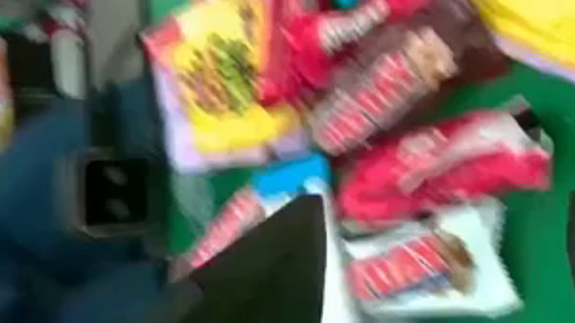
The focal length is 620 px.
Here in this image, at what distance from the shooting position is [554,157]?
0.203 metres

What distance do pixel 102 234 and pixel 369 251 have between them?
0.170 m

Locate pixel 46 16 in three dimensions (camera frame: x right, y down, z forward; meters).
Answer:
(-0.802, -0.495, 2.222)

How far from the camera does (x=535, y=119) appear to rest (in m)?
0.196

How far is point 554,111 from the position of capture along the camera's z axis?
0.665 feet

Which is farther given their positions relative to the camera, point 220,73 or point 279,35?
point 220,73

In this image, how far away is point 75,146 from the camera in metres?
0.707

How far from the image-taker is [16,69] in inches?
83.49

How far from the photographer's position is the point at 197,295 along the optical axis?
0.235ft

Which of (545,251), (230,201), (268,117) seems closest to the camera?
(545,251)

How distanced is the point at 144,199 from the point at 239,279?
0.977 feet

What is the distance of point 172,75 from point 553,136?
18.6cm

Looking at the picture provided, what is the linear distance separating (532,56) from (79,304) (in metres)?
0.652

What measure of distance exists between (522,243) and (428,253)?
0.034 metres

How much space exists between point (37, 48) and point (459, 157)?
2.184 meters

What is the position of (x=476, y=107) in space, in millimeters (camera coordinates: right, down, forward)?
(71, -20, 225)

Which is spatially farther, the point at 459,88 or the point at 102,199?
the point at 102,199

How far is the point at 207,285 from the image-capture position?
0.244 ft

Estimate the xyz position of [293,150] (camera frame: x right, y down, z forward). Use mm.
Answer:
(4, -6, 294)

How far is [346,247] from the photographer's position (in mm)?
248

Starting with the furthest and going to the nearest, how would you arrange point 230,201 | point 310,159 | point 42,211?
point 42,211, point 230,201, point 310,159

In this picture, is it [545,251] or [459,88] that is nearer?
[545,251]

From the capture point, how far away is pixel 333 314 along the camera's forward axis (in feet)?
0.806
